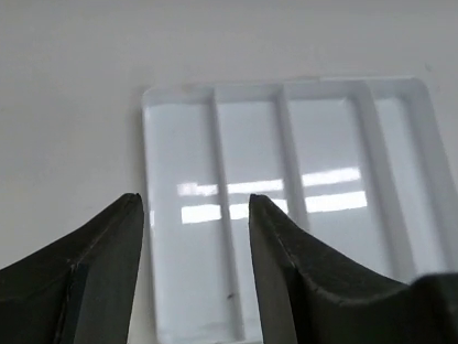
| TCP lateral offset to the white tray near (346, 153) | 6.4 inches to the right |
